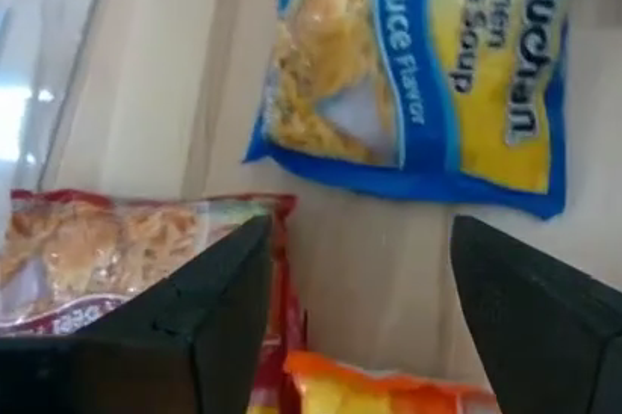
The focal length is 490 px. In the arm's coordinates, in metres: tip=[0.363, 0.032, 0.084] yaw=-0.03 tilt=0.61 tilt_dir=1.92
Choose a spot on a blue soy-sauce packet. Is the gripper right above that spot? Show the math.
Blue soy-sauce packet: pixel (438, 41)
Spot straight below the gripper: (400, 245)
Gap right in the picture ~ 0.018 m
Gap up in the picture ~ 0.068 m
Picture right, in the arm's axes = (cos(yaw), sin(yaw)) = (cos(-0.03), sin(-0.03)) = (1.000, -0.030)
Picture up, in the arm's axes = (-sin(yaw), cos(yaw)) = (0.030, 1.000)
Move = gap right * picture right + gap up * picture up = 0.018 * (1.000, -0.030) + 0.068 * (0.030, 1.000) = (0.020, 0.067) m
Goal = tip + move = (0.363, 0.032) + (0.020, 0.067) = (0.383, 0.099) m
Length of the move = sqrt(0.020**2 + 0.067**2) = 0.070 m
Lined up (within 0.02 m)? 0.070 >= 0.02, so no
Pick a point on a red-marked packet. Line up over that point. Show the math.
Red-marked packet: pixel (118, 251)
Spot straight below the gripper: (400, 245)
Gap right in the picture ~ -0.108 m
Gap up in the picture ~ -0.002 m
Picture right, in the arm's axes = (cos(yaw), sin(yaw)) = (cos(-0.03), sin(-0.03)) = (1.000, -0.030)
Picture up, in the arm's axes = (-sin(yaw), cos(yaw)) = (0.030, 1.000)
Move = gap right * picture right + gap up * picture up = -0.108 * (1.000, -0.030) + (-0.002) * (0.030, 1.000) = (-0.108, 0.001) m
Goal = tip + move = (0.363, 0.032) + (-0.108, 0.001) = (0.255, 0.033) m
Length of the move = sqrt((-0.108)**2 + 0.001**2) = 0.108 m
Lined up to begin with (within 0.02 m)? 0.108 >= 0.02, so no
